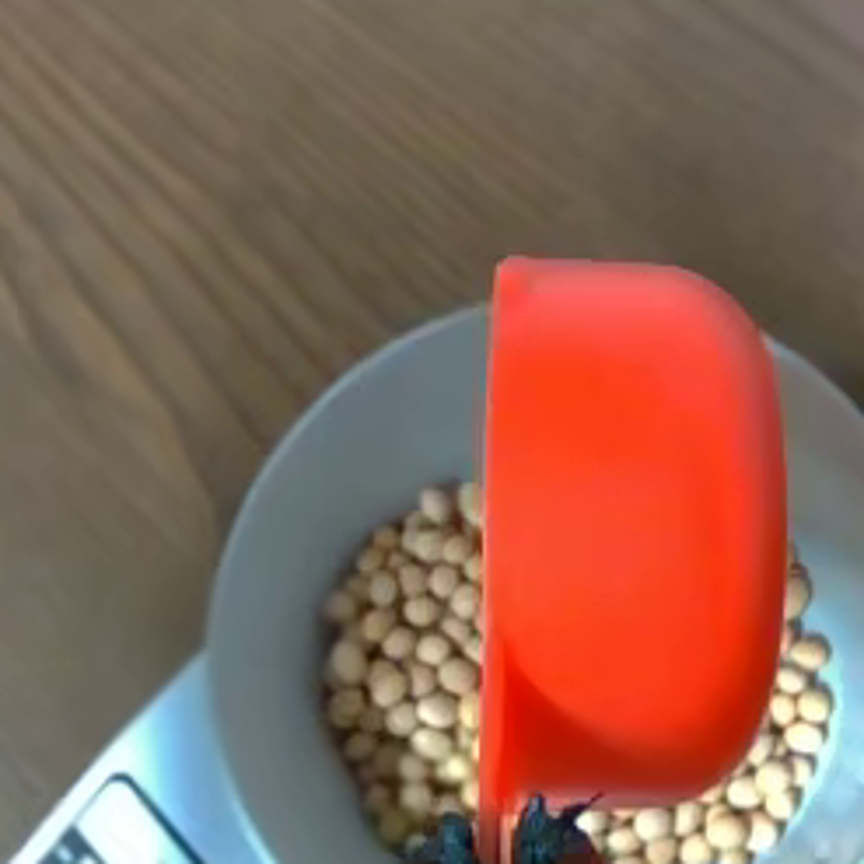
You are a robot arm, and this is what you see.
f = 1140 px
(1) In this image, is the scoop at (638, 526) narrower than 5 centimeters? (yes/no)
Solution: Yes.
